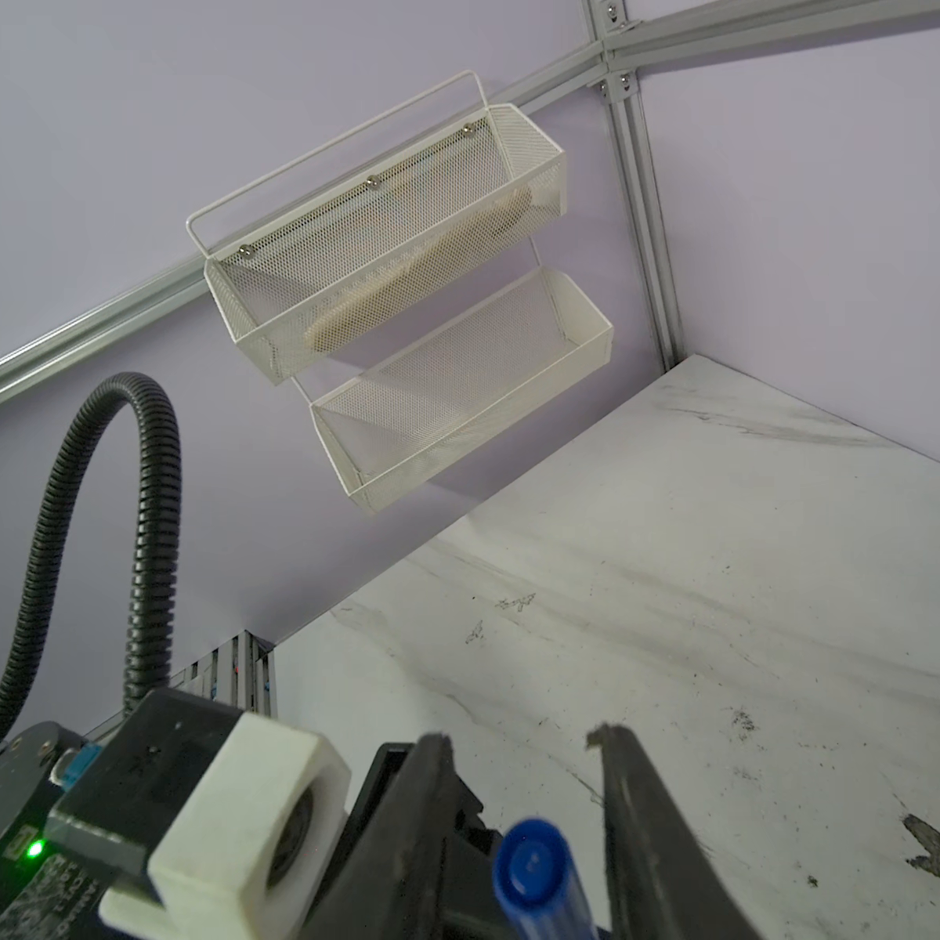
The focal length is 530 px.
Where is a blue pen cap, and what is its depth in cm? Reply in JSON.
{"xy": [537, 871], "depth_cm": 8.2}
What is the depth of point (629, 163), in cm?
65.8
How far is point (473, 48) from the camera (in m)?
0.545
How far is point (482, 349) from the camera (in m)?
0.644
